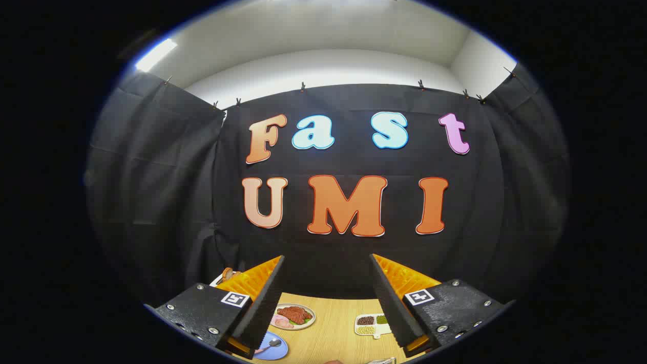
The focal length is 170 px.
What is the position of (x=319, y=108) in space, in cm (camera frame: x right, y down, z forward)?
(-1.8, -34.3, 62.0)

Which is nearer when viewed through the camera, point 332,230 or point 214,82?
point 332,230

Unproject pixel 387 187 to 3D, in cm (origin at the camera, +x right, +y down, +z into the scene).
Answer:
(20.9, 2.0, 52.5)

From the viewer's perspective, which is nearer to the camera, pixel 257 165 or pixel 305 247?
pixel 305 247

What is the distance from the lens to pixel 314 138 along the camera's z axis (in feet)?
1.989

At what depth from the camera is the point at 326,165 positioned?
58.4 cm

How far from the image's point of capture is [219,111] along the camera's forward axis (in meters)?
0.734

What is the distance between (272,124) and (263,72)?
0.479m

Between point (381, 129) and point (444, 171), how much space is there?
28.6 cm

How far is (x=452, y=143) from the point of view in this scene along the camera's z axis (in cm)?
48.1

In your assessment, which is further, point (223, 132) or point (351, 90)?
point (223, 132)

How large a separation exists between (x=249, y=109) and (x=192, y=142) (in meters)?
0.337

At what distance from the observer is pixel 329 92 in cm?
61.9

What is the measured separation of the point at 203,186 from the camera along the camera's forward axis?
0.666 m

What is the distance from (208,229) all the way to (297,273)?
49.4 cm

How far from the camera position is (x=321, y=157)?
0.593m

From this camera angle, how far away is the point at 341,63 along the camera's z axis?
0.632m

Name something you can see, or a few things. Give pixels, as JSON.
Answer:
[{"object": "light wooden table", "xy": [334, 336]}, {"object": "white plate", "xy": [295, 326]}, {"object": "blue plate", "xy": [275, 351]}, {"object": "small white divided tray", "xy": [377, 330]}]
